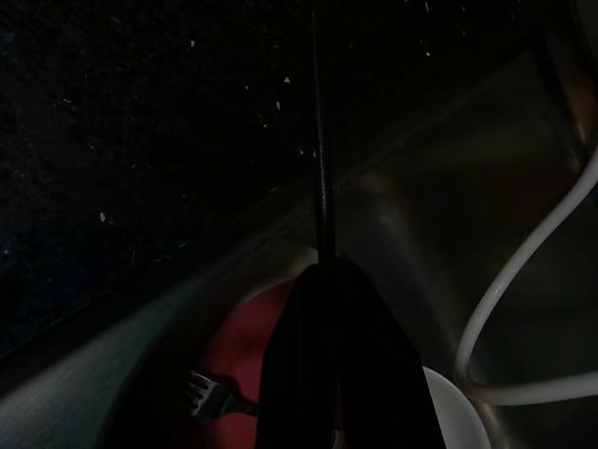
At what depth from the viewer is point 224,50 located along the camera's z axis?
13.3cm

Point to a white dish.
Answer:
(458,415)

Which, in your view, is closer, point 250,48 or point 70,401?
point 70,401

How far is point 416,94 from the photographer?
0.624 ft

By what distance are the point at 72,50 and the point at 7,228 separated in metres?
0.053

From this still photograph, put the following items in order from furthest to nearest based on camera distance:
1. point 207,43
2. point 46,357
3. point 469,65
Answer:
point 469,65, point 207,43, point 46,357

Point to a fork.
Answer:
(210, 396)

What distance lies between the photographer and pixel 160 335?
10.3 centimetres

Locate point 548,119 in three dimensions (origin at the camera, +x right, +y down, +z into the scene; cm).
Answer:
(18.4, -7.4, 27.7)

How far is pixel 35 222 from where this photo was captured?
9.8cm

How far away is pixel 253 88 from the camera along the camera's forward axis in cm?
13.7

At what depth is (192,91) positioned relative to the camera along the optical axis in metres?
0.125

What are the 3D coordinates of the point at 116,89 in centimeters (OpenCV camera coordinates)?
(-5.5, -3.9, 11.3)

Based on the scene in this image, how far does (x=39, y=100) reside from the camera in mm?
102

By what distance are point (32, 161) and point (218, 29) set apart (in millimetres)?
74

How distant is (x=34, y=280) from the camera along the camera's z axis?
0.090 metres

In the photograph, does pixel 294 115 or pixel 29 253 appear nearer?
pixel 29 253

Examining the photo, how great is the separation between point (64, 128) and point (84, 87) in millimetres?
14
